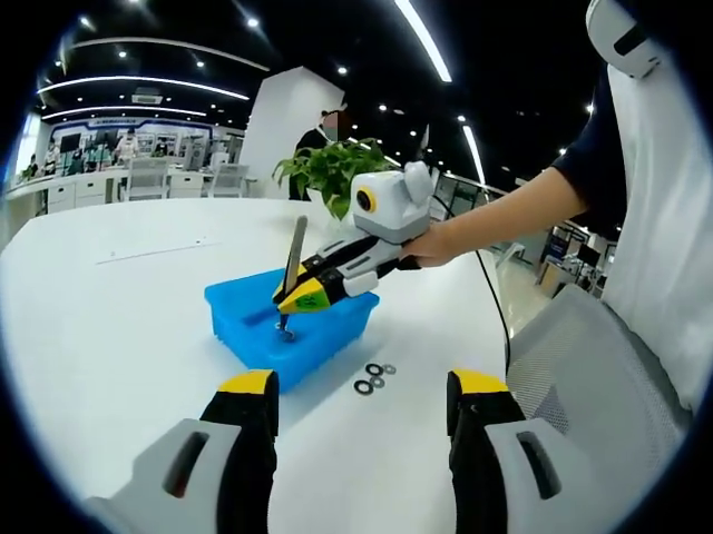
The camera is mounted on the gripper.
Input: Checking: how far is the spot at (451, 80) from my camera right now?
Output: 196 cm
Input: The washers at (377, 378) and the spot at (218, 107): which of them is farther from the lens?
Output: the spot at (218, 107)
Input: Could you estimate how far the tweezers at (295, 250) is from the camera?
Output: 21 cm
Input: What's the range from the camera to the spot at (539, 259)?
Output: 468 cm
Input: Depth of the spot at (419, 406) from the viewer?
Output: 20 cm
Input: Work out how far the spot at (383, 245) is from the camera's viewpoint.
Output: 24 cm
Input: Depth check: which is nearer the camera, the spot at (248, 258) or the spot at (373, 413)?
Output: the spot at (373, 413)
